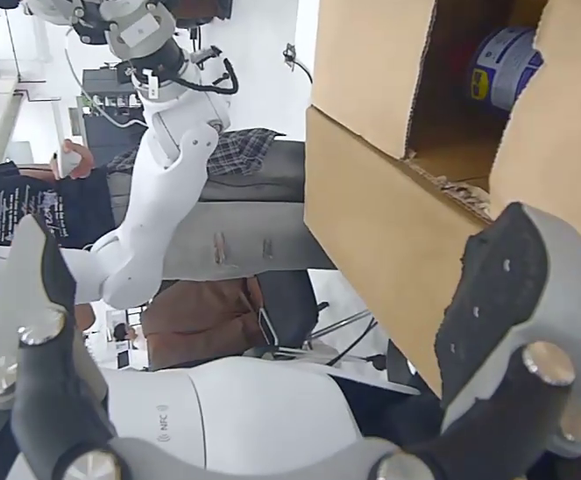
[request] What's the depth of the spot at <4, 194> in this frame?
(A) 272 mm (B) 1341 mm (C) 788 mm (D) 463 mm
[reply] (C) 788 mm
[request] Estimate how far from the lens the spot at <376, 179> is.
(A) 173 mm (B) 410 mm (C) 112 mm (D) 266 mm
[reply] (D) 266 mm
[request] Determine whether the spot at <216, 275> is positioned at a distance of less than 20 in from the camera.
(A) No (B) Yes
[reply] (A) No
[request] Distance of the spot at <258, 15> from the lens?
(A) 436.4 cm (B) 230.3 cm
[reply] (B) 230.3 cm
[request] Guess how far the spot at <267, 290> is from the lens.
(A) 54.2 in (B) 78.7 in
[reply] (A) 54.2 in
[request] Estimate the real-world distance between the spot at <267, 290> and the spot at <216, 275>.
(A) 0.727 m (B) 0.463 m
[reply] (B) 0.463 m
